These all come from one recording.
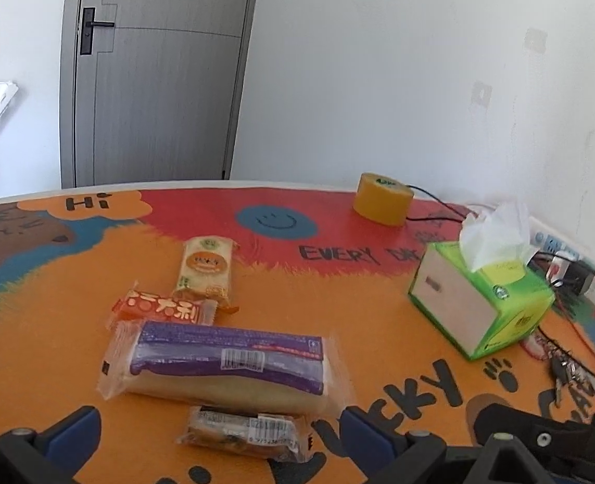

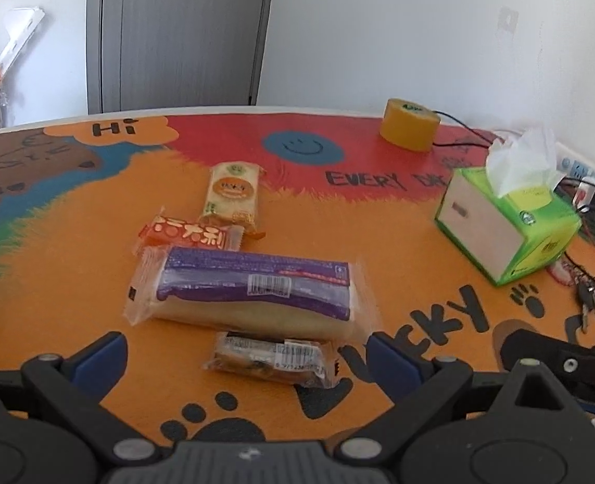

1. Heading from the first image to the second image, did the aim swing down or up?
down
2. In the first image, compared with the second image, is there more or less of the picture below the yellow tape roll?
less
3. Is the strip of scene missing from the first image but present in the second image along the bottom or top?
bottom
